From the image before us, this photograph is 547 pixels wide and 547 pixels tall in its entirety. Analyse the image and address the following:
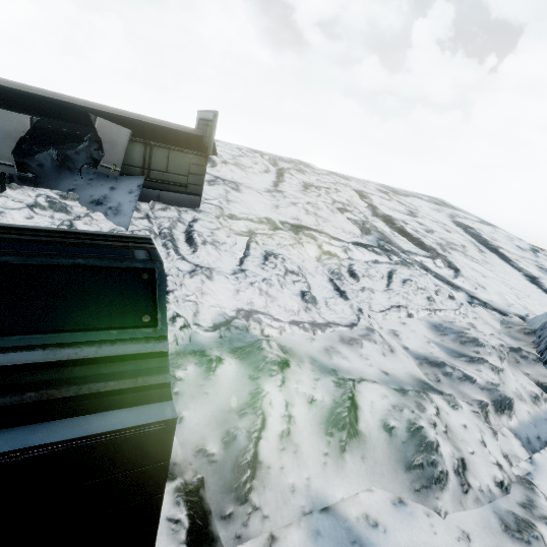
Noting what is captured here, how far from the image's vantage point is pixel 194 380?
656 centimetres

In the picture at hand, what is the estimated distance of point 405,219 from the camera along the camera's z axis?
26734 millimetres

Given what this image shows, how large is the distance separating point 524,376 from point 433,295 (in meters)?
4.88

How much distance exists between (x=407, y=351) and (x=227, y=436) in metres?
6.90

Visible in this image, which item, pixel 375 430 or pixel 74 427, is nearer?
pixel 74 427

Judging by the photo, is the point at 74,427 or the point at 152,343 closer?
the point at 74,427

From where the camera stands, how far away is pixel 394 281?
583 inches

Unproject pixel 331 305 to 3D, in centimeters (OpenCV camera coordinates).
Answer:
(206, 112, 1140)

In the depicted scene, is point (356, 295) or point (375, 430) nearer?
point (375, 430)

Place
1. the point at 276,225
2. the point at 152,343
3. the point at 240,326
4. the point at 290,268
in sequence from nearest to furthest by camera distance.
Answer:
the point at 152,343
the point at 240,326
the point at 290,268
the point at 276,225

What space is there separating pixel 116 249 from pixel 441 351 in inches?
420

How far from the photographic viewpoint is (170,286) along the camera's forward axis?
9.37m

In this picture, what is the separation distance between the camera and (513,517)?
6043mm

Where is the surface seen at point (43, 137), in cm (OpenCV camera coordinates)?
(-1033, -610, 1468)

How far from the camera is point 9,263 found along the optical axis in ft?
9.03

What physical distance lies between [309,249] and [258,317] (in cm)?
658

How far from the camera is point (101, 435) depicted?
251 cm

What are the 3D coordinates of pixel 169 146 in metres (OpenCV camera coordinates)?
(-4.28, -5.22, 13.41)

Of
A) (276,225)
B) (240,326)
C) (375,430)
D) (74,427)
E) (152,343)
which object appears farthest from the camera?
(276,225)

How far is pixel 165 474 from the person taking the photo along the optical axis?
3.01 meters

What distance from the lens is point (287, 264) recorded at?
41.3 ft

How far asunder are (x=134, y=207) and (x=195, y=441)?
9078 millimetres

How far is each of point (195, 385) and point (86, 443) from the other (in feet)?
13.5
